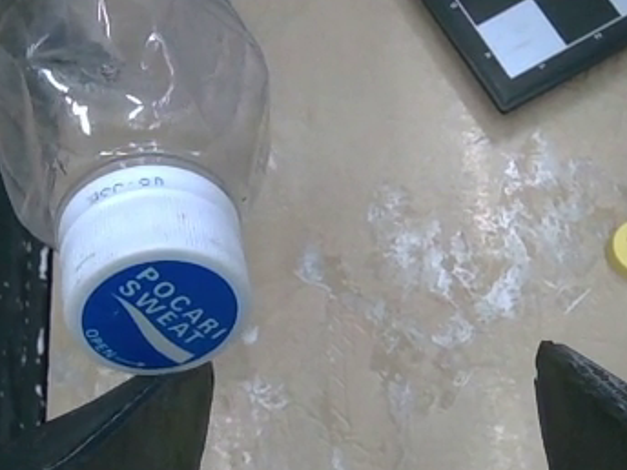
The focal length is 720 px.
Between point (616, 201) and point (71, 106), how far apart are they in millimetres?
315

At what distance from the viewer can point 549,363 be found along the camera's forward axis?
0.448 ft

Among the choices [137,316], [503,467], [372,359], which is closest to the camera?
[137,316]

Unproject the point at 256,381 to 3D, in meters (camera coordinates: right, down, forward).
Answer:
(-0.029, 0.075, 0.367)

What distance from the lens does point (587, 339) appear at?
0.351 m

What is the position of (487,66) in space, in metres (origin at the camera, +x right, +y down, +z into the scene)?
(0.093, -0.089, 0.380)

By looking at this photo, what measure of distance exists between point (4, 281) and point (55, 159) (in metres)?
0.296

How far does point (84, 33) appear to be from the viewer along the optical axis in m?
0.135

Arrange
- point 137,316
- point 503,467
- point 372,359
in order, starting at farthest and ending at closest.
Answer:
point 372,359 > point 503,467 > point 137,316

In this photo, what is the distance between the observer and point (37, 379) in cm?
37.9

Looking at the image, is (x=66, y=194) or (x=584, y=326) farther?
(x=584, y=326)

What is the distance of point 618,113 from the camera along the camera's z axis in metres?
0.384

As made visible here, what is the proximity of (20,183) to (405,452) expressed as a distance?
258 millimetres

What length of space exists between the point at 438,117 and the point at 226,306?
0.987 feet

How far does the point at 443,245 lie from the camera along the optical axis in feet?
1.231

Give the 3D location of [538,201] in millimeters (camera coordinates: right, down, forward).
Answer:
(120, -18, 376)

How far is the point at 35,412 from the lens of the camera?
373 mm

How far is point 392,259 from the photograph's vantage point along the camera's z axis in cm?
37.7

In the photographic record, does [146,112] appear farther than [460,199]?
No

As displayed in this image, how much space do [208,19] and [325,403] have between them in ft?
0.815

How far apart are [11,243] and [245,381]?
15.0 centimetres

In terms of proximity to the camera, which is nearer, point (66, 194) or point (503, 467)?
point (66, 194)

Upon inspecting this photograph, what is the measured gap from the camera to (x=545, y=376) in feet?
0.457
